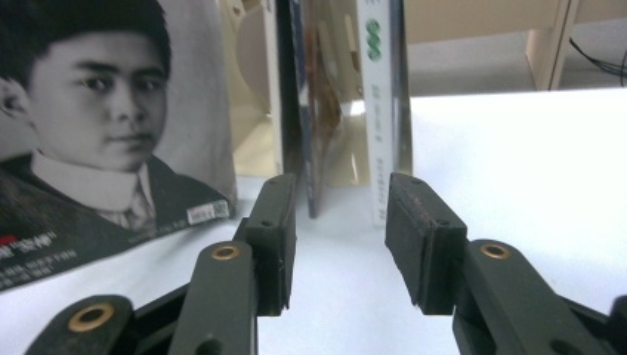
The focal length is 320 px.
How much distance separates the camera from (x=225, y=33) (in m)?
0.40

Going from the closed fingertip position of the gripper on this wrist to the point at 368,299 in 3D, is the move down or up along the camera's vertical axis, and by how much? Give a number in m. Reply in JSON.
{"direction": "down", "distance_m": 0.078}

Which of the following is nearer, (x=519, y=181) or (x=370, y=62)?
(x=370, y=62)

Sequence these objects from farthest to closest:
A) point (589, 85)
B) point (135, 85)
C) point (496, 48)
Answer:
1. point (496, 48)
2. point (589, 85)
3. point (135, 85)

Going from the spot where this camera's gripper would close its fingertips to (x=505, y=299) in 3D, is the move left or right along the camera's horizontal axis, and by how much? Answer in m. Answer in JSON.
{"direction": "right", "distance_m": 0.024}

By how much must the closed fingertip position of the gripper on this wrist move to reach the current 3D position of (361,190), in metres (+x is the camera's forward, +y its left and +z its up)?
(0.198, -0.038, -0.005)

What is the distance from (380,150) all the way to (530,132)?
197 mm

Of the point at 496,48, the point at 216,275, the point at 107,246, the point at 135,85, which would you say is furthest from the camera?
the point at 496,48

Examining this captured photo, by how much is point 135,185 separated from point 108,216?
3.0 centimetres

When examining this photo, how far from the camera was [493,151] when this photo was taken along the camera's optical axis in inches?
12.13

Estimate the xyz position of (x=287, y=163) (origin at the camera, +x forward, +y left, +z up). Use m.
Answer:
(0.272, 0.022, 0.012)

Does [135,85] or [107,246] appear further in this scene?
[107,246]

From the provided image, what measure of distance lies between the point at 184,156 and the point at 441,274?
0.764 feet

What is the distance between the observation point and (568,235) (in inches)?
8.85

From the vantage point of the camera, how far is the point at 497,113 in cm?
35.5

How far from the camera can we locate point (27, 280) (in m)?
0.23

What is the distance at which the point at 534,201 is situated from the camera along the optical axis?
0.25m

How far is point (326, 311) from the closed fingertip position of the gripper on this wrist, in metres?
0.14

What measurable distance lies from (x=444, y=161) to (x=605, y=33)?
2.15m

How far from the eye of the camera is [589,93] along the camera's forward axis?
342mm

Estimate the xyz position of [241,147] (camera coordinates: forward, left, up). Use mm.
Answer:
(429, 95, 41)

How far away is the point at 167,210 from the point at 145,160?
4.8cm

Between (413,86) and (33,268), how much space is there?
75.11 inches

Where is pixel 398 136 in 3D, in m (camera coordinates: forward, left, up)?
(0.224, -0.059, 0.029)

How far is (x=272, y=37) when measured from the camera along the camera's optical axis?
0.20 m

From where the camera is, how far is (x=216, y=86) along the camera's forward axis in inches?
10.29
